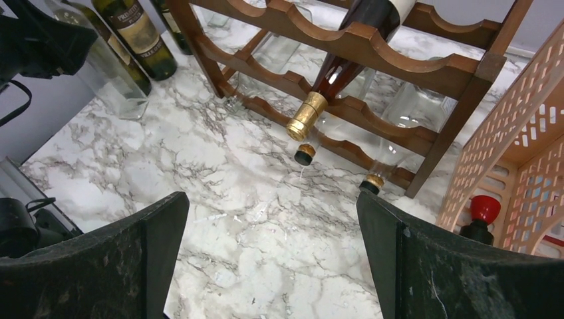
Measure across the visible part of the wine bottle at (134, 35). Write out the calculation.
True span ≈ 6.8 cm
Endpoints: (124, 44), (151, 22)
Span in pixels = √((151 − 124)² + (44 − 22)²) = 35 px
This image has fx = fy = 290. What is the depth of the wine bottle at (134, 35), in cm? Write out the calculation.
Depth = focal length × true span / span in pixels = 290 × 6.8 / 35 = 56.3 cm
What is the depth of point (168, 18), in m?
0.595
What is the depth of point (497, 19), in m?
0.529
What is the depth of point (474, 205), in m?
0.405
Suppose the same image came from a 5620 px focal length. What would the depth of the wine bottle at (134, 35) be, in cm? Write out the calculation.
Depth = focal length × true span / span in pixels = 5620 × 6.8 / 35 = 1091.9 cm
